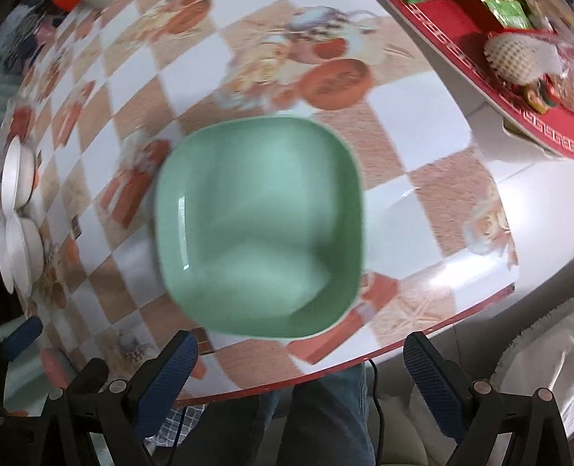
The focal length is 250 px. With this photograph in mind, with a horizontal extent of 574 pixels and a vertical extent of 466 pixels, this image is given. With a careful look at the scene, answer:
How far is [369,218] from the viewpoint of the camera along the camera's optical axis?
160 mm

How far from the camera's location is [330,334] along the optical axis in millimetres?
173

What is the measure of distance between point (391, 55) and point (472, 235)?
0.142 metres

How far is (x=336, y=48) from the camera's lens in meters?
0.146

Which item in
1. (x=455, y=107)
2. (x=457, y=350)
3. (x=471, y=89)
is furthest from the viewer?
(x=457, y=350)

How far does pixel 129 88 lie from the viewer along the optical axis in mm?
168

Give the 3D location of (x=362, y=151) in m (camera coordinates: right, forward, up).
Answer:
(0.048, 0.156, 0.054)

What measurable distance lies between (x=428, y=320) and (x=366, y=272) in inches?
2.44

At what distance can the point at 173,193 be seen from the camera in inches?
6.54

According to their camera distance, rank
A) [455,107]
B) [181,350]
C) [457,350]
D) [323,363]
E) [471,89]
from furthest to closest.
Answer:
[457,350], [471,89], [323,363], [455,107], [181,350]

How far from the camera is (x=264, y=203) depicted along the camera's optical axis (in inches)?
6.25

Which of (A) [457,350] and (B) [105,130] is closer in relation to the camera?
(B) [105,130]

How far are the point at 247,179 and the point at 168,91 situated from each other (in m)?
0.103

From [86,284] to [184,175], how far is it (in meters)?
0.174

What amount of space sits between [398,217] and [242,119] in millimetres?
119

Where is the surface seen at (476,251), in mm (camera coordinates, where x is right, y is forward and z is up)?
(135, 145, -10)

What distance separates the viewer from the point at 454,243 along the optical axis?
149 millimetres

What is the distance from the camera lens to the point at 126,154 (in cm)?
17.5

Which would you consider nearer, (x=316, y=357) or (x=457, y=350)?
(x=316, y=357)

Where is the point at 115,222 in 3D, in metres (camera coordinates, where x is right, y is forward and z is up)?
(-0.149, 0.185, 0.013)

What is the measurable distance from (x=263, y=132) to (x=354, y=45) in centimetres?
9.7

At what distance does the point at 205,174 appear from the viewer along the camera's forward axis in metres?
0.162

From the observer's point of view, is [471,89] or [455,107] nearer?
[455,107]
